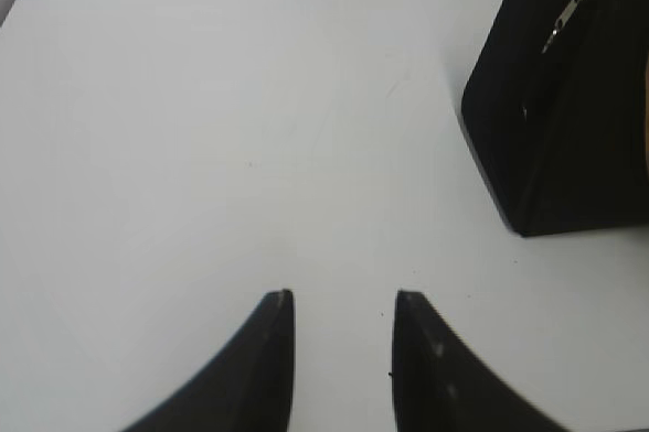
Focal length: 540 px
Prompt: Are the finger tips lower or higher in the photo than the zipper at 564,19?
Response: In the photo, the finger tips appear lower than the zipper at 564,19.

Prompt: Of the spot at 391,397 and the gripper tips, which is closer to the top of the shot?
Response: The gripper tips are nearer the top of the shot than the spot at 391,397.

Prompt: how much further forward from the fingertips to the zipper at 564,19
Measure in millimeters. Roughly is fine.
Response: About 251mm, forward only.

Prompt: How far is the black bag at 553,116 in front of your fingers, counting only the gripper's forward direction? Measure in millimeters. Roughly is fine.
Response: Around 257mm forward.

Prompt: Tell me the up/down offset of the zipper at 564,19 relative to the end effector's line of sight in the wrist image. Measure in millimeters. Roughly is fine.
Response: Moving 48mm up aligns it.

